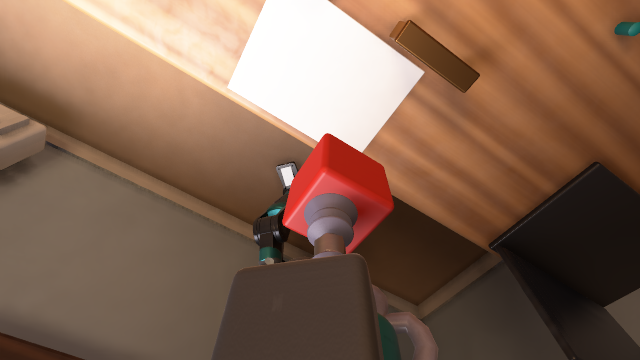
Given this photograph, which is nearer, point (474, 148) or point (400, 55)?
point (400, 55)

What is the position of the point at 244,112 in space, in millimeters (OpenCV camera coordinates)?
(-321, -287, 1242)

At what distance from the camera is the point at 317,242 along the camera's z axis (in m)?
0.117

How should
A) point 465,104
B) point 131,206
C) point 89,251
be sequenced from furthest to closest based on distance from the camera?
1. point 131,206
2. point 89,251
3. point 465,104

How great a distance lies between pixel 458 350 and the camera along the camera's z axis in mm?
1462

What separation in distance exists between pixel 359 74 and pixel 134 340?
1.043 meters

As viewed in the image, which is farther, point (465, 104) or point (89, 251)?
point (89, 251)

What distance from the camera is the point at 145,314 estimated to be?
38.99 inches

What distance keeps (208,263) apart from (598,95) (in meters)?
1.316

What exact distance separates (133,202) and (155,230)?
0.173 m

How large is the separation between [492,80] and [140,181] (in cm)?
145.0

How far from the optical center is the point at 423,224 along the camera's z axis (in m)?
1.498

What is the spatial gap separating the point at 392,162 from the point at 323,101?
0.160 metres

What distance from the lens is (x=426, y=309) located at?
1.747 metres

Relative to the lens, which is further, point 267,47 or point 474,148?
point 474,148

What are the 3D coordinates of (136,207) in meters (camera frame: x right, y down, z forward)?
(-0.801, 0.120, 1.276)

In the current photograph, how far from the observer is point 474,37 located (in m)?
0.404

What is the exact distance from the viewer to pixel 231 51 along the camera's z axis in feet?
1.407

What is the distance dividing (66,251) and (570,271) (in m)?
1.440

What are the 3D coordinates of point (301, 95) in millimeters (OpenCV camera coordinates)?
(-29, -131, 453)

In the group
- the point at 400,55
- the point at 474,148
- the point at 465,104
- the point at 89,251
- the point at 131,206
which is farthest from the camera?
the point at 131,206

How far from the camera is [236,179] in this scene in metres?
1.415

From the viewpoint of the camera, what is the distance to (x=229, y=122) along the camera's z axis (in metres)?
1.268
